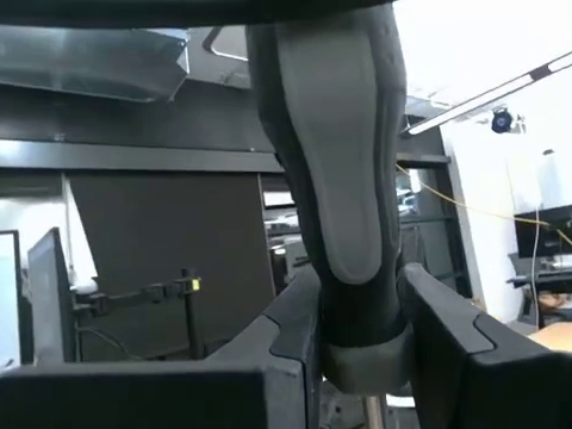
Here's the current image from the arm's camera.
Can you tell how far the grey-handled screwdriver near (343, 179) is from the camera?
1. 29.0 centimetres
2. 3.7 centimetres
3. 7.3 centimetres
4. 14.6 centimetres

3

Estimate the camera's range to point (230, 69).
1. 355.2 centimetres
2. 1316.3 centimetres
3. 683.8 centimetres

1

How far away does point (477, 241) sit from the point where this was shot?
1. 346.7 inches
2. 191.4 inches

2

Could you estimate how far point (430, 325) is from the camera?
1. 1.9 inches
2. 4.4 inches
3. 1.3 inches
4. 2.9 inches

4

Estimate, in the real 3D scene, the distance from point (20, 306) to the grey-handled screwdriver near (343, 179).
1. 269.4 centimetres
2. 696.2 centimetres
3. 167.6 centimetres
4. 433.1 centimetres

1

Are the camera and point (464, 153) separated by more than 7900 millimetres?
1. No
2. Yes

1

